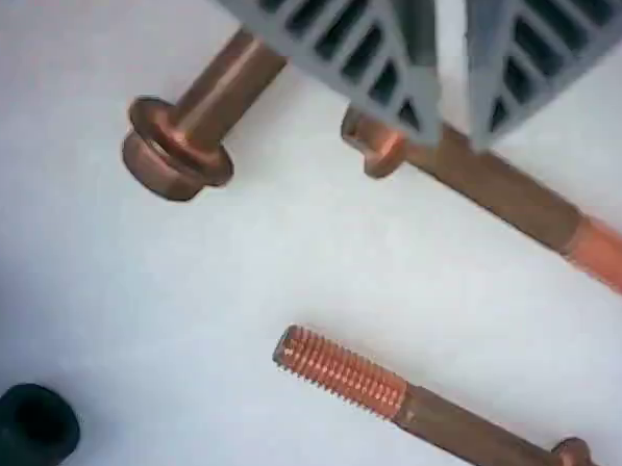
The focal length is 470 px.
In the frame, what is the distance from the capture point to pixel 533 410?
0.169 m

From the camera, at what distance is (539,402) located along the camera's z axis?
170mm

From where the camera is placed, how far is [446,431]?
14.8cm

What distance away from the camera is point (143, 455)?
6.11 inches

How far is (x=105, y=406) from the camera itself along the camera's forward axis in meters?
0.161

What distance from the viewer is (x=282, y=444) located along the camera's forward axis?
15.9 cm

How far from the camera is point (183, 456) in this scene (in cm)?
15.6

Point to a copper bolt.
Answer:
(497,192)

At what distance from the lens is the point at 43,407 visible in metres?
0.153

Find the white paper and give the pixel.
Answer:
(290, 260)
